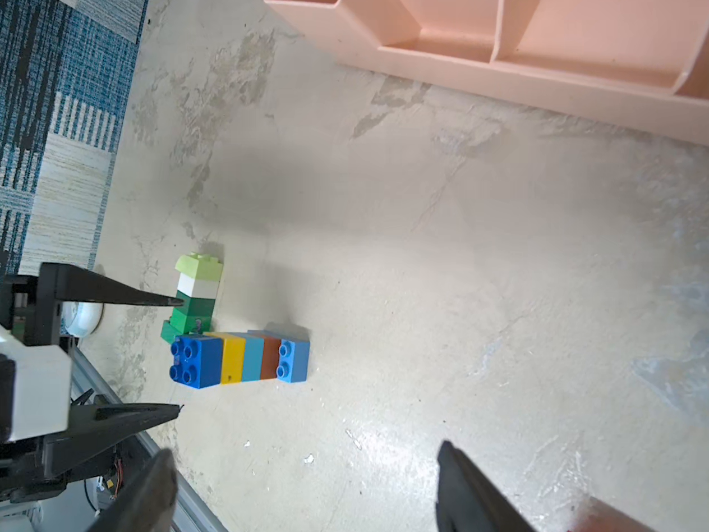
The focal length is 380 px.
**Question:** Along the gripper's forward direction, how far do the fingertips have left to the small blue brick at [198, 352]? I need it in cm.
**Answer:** Along the tool axis, the small blue brick at [198, 352] sits beyond the tool tip by 15.2 centimetres.

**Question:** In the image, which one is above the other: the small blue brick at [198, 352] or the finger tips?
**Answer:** The small blue brick at [198, 352] appears above the finger tips in the image.

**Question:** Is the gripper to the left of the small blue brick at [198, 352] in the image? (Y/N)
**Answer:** N.

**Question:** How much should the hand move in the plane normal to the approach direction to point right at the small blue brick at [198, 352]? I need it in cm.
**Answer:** The in-plane displacement from the gripper axis to the small blue brick at [198, 352] amounts to 7.9 centimetres to the left and 8.5 centimetres down.

